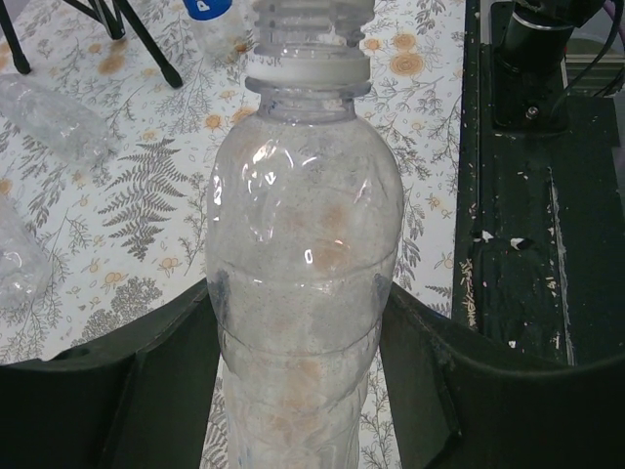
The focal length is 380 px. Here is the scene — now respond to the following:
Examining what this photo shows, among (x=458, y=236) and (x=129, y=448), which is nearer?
(x=129, y=448)

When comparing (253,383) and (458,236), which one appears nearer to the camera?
(253,383)

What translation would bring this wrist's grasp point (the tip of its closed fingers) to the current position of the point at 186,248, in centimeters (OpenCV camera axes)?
(-11.8, -0.7, 23.4)

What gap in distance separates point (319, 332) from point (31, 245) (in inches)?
16.53

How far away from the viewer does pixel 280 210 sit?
0.305ft

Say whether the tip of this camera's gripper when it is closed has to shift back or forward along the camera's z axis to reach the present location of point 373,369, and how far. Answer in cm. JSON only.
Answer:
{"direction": "forward", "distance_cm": 15.8}

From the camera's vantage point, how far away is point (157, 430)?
3.22 inches

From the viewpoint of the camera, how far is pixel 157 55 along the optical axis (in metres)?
0.462

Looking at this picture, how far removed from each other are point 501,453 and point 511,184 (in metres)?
0.362

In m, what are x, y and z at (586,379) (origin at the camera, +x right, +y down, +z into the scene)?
(0.030, 0.015, 0.041)

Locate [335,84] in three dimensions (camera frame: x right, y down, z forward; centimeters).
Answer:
(0.7, -3.6, 8.9)

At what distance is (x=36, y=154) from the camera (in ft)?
1.559

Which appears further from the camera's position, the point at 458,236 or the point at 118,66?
the point at 118,66

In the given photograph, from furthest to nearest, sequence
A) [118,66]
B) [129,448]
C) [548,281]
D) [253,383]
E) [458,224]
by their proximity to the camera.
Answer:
[118,66], [458,224], [548,281], [253,383], [129,448]

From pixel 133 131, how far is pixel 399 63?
33.4 centimetres

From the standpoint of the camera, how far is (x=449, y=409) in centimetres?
7.4

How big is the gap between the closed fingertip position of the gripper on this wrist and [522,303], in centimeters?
25.3

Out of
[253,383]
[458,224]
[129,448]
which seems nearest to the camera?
[129,448]

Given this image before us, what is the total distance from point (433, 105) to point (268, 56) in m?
0.381

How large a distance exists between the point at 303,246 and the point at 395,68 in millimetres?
426

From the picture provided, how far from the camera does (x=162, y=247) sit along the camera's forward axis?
388 millimetres

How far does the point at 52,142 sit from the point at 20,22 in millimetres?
328

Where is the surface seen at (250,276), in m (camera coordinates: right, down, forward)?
(-0.014, 0.010, 0.099)

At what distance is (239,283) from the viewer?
10.1 centimetres

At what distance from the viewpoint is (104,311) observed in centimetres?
36.6

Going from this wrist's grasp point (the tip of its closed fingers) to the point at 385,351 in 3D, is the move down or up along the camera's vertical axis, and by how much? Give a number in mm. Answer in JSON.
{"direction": "down", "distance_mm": 21}

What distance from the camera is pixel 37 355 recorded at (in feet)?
1.165
